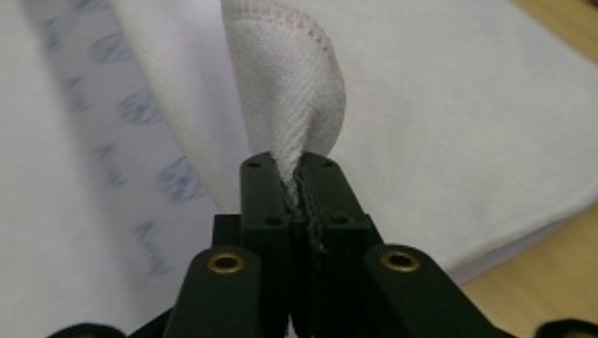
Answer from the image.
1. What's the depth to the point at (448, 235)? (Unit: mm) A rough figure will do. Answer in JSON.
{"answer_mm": 237}
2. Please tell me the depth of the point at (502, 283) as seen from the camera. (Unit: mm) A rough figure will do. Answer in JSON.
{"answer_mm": 238}
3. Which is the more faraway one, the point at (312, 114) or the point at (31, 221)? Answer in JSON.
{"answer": "point at (31, 221)"}
